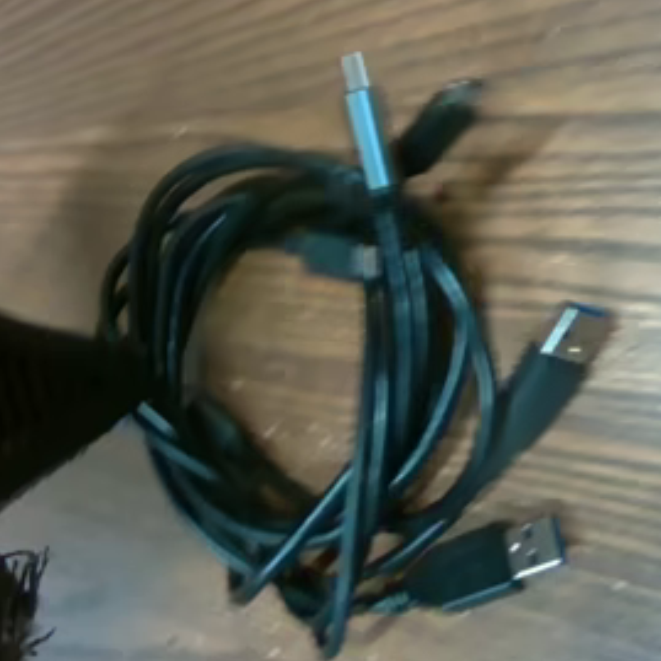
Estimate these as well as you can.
breadth of the black usb plug at (477, 568) - 1.7 centimeters
